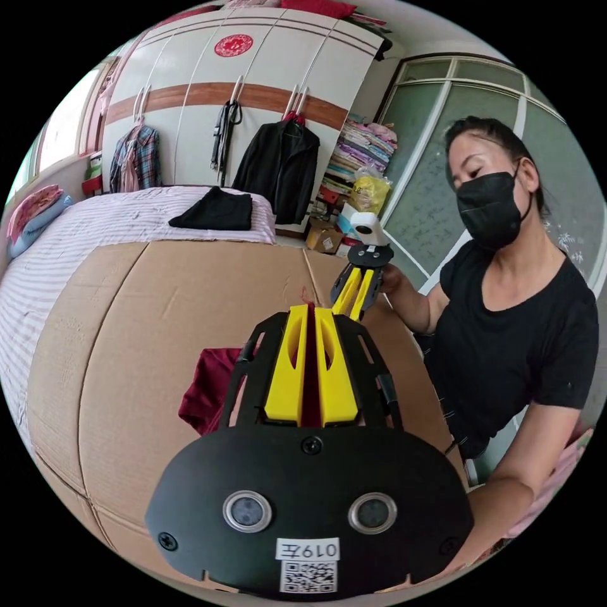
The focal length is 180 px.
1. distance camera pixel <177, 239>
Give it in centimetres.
Around 56.5 centimetres
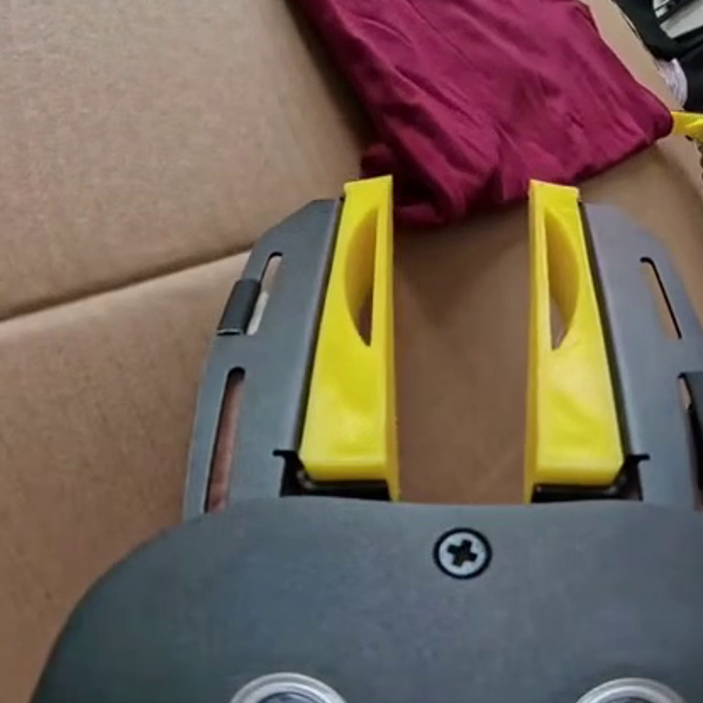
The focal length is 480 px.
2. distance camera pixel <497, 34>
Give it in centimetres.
Around 39.7 centimetres
